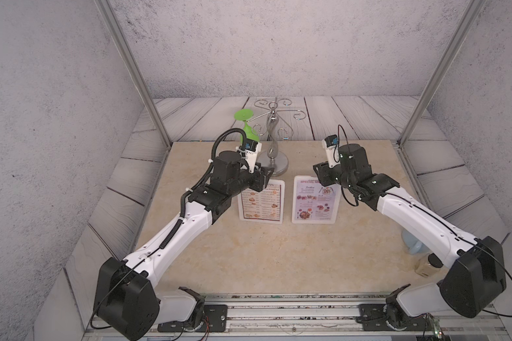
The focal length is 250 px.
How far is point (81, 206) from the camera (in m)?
0.701
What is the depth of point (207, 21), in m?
0.851
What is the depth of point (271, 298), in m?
0.814
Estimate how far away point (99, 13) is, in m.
0.793
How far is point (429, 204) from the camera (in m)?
1.062
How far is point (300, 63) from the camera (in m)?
0.972
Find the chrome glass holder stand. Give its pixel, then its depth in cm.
(276, 160), 113.5 cm
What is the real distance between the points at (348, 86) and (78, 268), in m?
1.118
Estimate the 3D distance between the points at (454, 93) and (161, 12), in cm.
108.0
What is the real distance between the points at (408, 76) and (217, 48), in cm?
77.2
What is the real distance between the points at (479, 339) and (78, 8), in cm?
149.0
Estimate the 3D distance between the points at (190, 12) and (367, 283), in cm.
107.9
